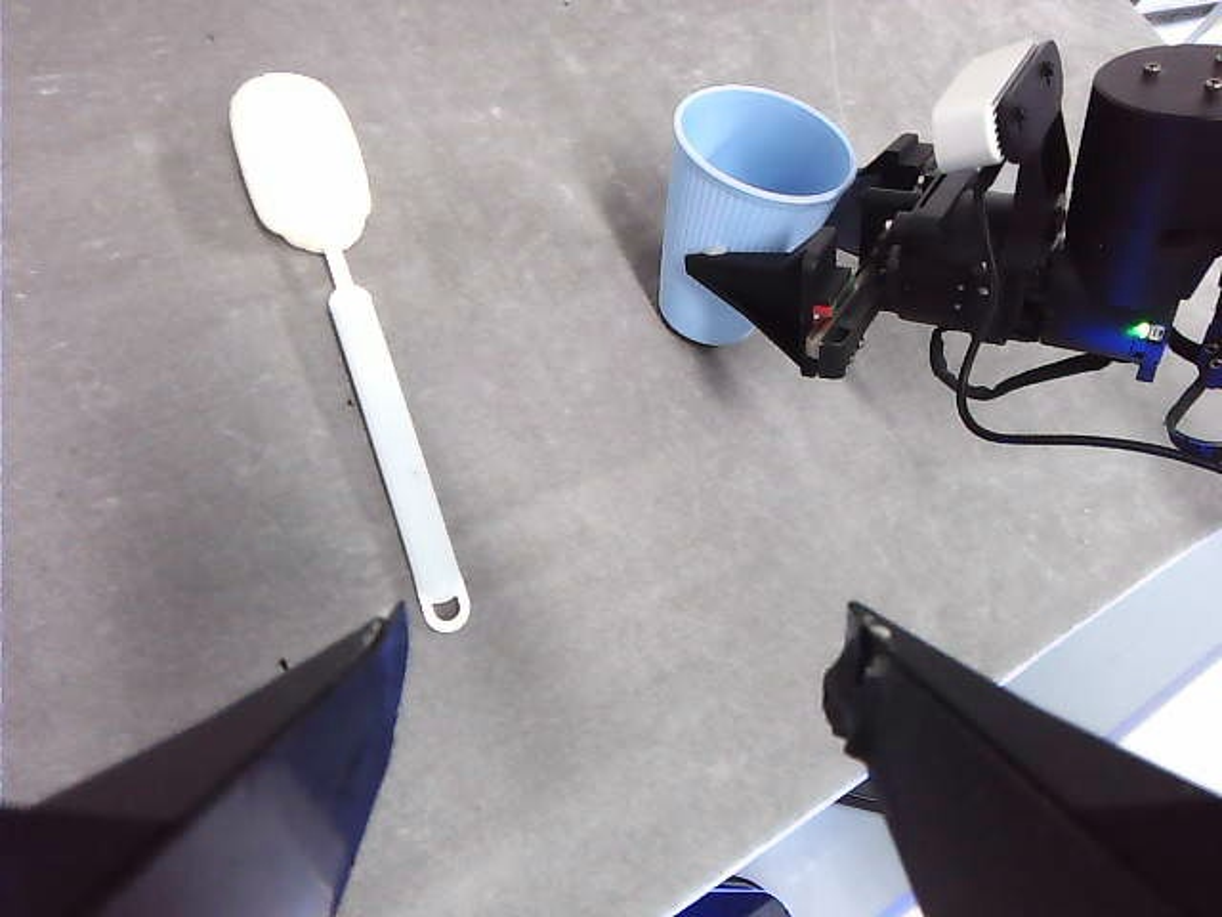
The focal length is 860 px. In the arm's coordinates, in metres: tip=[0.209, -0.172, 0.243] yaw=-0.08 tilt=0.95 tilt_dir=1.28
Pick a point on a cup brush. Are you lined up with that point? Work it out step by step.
Cup brush: pixel (390, 459)
Going straight down, the gripper lands at: (446, 855)
Error right in the image ~ -0.043 m
Error up in the image ~ 0.151 m
Image right, in the arm's axes = (cos(yaw), sin(yaw)) = (cos(-0.08), sin(-0.08)) = (0.997, -0.080)
Image up, in the arm's axes = (-sin(yaw), cos(yaw)) = (0.080, 0.997)
Move = error right * image right + error up * image up = -0.043 * (0.997, -0.080) + 0.151 * (0.080, 0.997) = (-0.031, 0.154) m
Target = tip + move = (0.209, -0.172) + (-0.031, 0.154) = (0.178, -0.018) m
Distance to move = sqrt((-0.031)**2 + 0.154**2) = 0.157 m
Lined up (within 0.02 m)? 0.157 >= 0.02, so no
